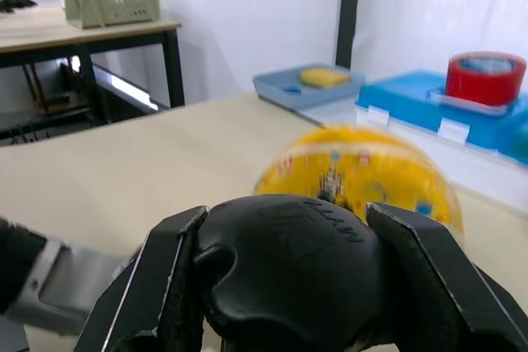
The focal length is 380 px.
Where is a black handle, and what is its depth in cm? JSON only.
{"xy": [290, 269], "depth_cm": 6.7}
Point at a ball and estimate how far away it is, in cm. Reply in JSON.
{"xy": [368, 173], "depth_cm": 26.5}
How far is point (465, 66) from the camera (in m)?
0.52
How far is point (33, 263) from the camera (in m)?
0.25
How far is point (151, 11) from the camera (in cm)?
137.8
